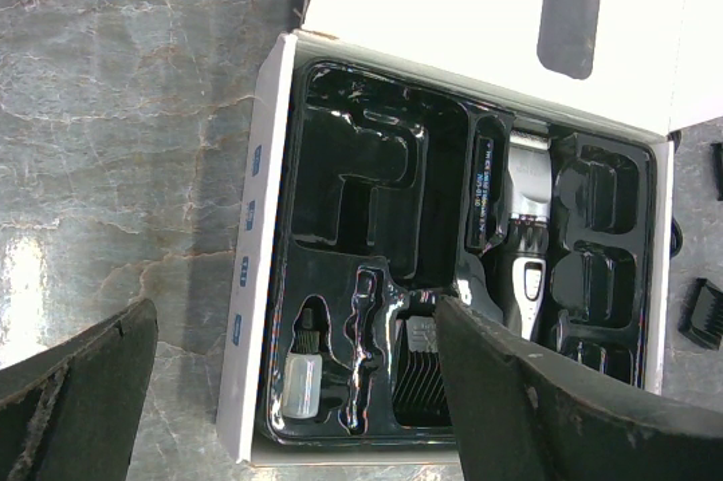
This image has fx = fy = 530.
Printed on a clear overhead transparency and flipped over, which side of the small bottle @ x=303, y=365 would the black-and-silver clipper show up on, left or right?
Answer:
Left
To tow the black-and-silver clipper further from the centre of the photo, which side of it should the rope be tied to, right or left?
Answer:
Right
